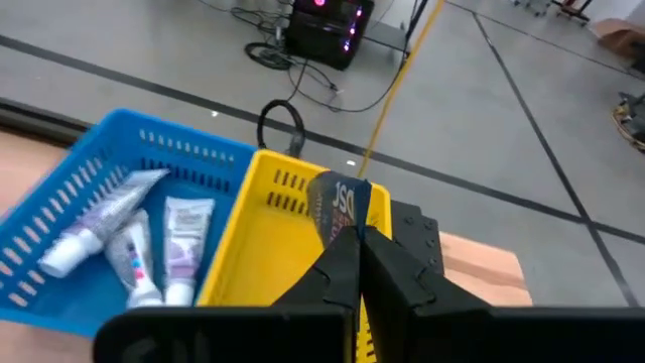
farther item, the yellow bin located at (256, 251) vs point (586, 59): point (586, 59)
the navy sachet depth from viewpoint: 0.12m
